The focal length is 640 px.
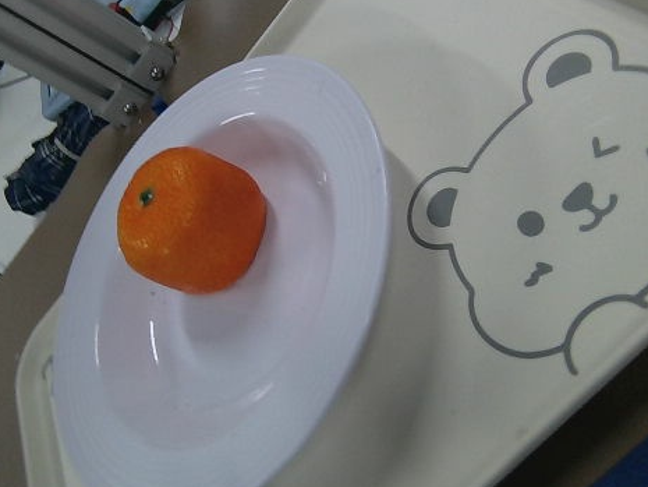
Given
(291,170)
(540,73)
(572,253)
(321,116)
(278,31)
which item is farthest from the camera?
(278,31)

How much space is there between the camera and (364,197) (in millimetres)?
241

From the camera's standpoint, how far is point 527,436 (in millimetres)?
205

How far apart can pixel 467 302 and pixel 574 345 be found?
0.137 ft

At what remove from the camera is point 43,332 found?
0.42 metres

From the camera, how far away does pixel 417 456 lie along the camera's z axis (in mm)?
232

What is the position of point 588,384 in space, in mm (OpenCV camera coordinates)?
(79, 42, 198)

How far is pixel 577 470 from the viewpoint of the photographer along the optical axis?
0.20m

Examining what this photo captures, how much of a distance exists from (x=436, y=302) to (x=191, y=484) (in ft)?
0.39

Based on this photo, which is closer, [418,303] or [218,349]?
[418,303]

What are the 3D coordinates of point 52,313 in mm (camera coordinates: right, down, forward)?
(-176, 45, 415)

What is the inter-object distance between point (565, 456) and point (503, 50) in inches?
6.26

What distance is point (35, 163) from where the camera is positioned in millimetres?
702

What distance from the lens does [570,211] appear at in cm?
22.6

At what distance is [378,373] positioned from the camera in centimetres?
25.4

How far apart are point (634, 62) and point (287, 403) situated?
0.17 m

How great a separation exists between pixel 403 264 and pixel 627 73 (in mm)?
108

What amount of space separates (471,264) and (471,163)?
4.3cm

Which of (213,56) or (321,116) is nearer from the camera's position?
(321,116)

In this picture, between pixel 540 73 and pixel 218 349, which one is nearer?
pixel 540 73

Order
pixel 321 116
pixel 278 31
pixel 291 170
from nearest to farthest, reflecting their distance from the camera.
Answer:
pixel 321 116 → pixel 291 170 → pixel 278 31

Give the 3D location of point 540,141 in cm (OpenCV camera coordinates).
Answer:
(8.1, -3.8, 24.2)

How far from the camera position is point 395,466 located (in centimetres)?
23.6
